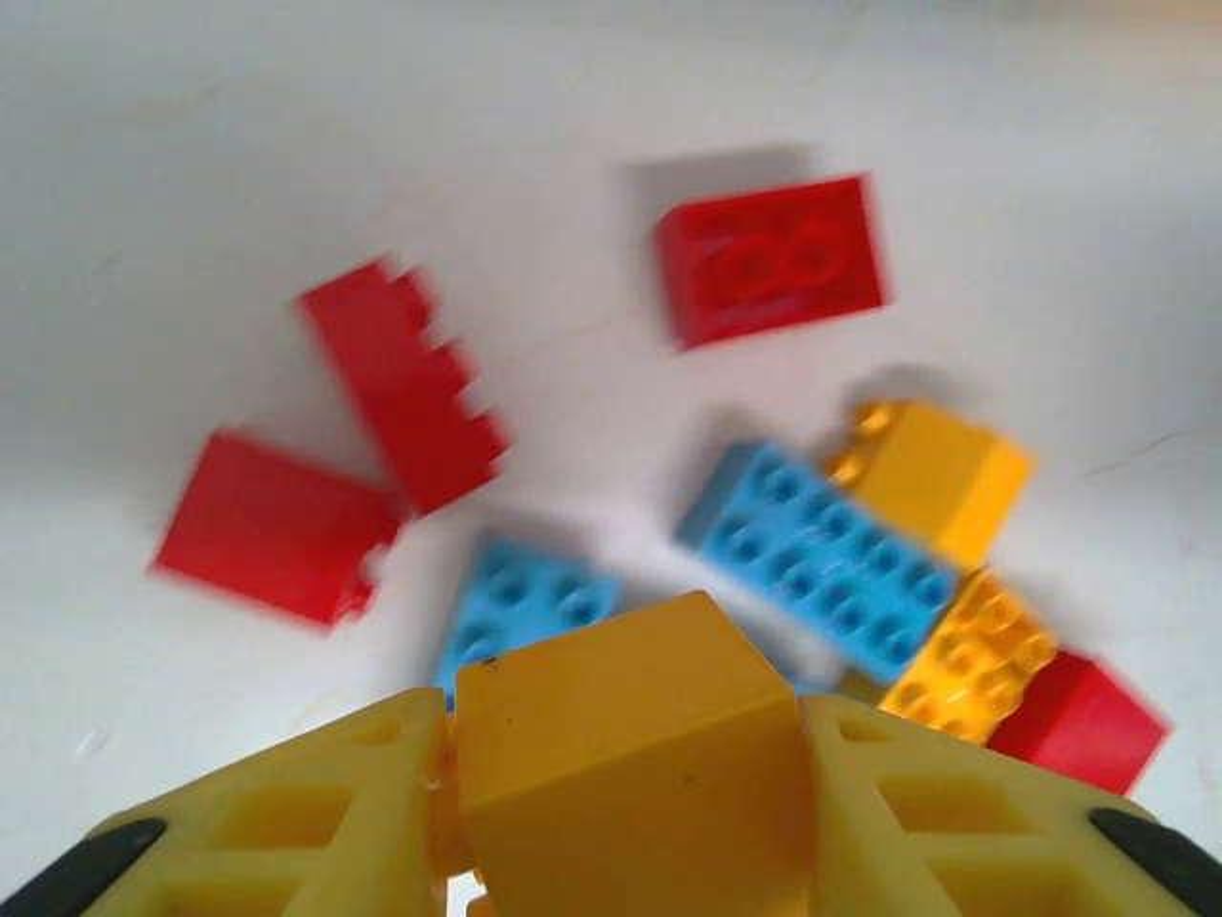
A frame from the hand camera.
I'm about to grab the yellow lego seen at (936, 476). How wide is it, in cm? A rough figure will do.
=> 4 cm
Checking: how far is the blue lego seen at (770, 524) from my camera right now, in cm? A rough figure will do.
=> 18 cm
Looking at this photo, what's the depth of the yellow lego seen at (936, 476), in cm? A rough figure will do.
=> 18 cm
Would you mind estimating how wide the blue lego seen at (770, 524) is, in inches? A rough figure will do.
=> 1 in
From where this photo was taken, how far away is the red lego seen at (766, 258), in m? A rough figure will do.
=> 0.17 m
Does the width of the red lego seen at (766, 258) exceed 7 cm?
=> no
